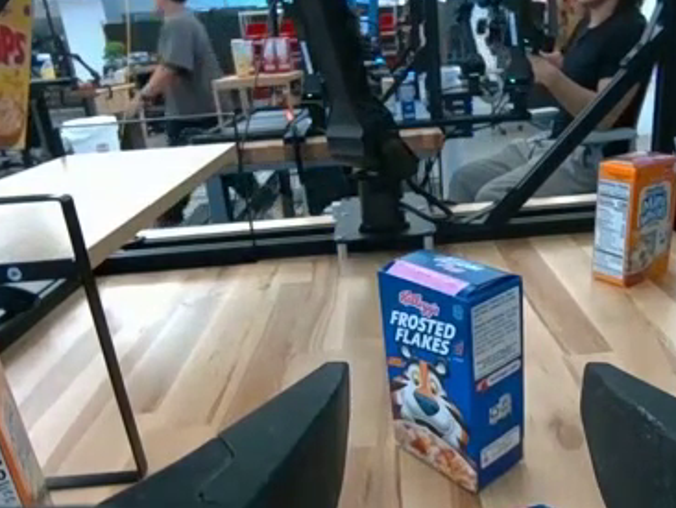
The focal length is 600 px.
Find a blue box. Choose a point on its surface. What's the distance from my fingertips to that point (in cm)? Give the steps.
Where the fingertips would meet: pixel (475, 392), depth: about 11.0 cm
Blue box: pixel (449, 366), depth: about 31.9 cm
Ahead = object depth - fingertip depth = 31.9 - 11.0 = 20.9 cm
Right of the fingertips: about 0.6 cm
Down from the fingertips: about 2.3 cm
Straight-line distance = sqrt(ahead^2 + right^2 + down^2) = sqrt(20.9^2 + 0.6^2 + 2.3^2) = 21.0 cm
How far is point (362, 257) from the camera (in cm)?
73.8
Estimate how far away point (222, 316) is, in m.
0.599
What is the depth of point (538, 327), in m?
0.530
